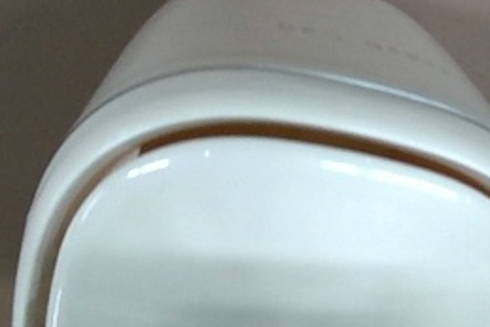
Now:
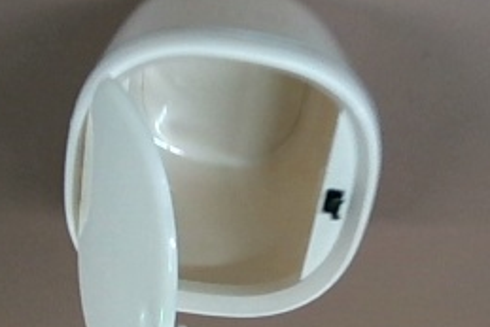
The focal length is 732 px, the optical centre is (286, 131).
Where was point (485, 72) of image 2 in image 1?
out of view
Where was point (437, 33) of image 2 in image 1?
out of view
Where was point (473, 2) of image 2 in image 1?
out of view
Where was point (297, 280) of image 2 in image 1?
out of view
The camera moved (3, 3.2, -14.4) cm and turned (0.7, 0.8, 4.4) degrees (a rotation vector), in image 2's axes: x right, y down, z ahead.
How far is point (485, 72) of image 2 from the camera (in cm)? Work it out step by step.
Match in image 1: out of view, so can't triangulate
Depth by eye ~ 44.0 cm
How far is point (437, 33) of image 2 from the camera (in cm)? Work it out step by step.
Match in image 1: out of view, so can't triangulate
Depth by eye ~ 42.8 cm
